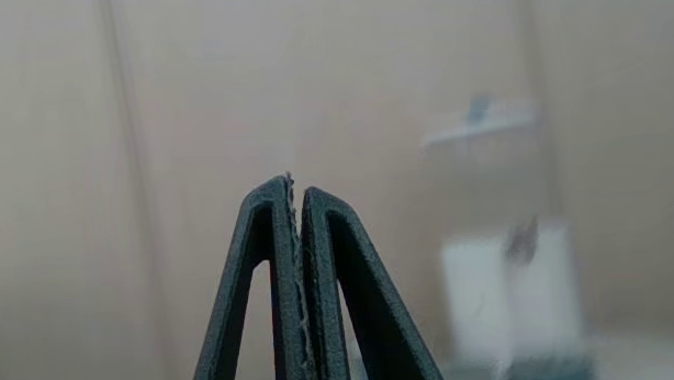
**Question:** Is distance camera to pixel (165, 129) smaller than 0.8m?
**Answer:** No.

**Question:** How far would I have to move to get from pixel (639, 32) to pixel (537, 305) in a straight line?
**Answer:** 0.78m.

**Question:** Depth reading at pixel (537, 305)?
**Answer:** 1.23m.

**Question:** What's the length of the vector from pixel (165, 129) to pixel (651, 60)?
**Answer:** 1.07m.

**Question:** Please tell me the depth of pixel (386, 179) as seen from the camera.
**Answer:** 1.61m.

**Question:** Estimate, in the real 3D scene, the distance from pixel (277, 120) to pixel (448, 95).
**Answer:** 0.38m.

